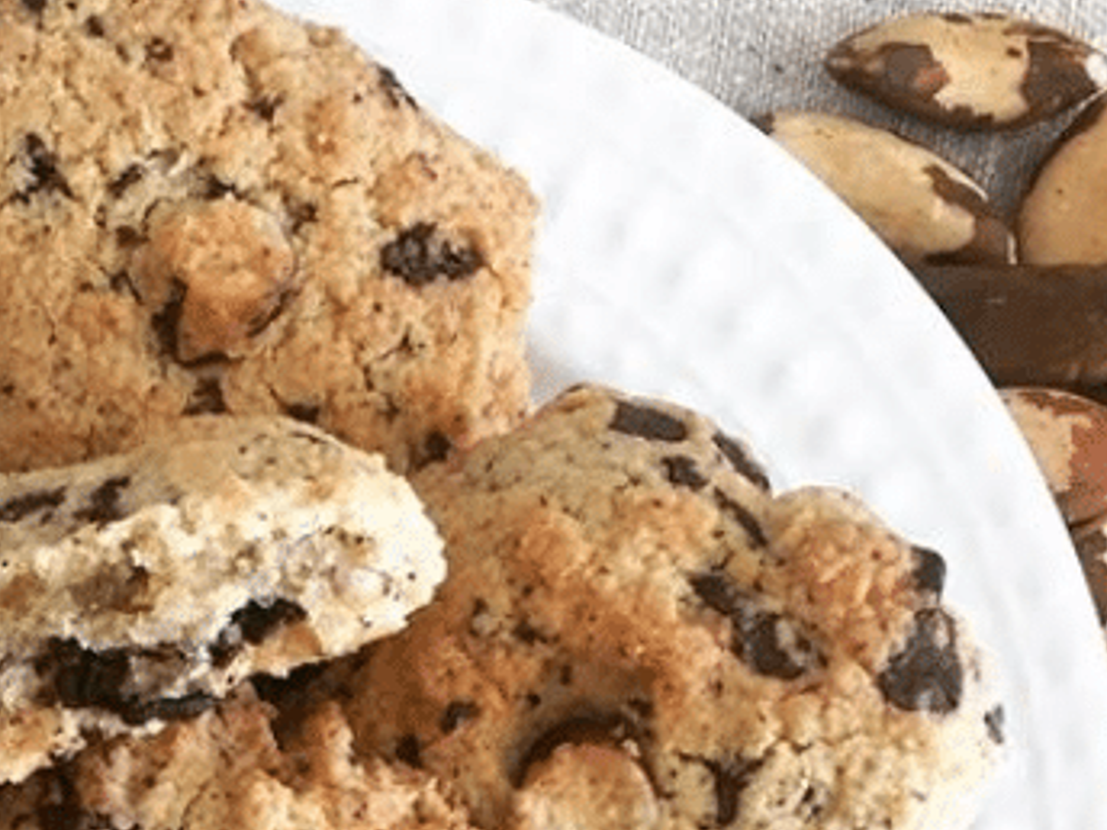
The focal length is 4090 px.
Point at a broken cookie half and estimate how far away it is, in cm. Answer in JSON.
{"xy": [85, 612], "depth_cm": 41.4}
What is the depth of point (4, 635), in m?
0.416
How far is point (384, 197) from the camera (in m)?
0.459
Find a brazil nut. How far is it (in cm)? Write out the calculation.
Pixel: (970, 69)
Opposite edges: (828, 59), (1105, 75)
Span in pixels = √((1105 − 828)² + (75 − 59)²) = 277 px
True span ≈ 3.6 cm
Distance = focal length × true span / span in pixels = 4090 × 3.6 / 277 = 53.2 cm
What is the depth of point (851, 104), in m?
0.546
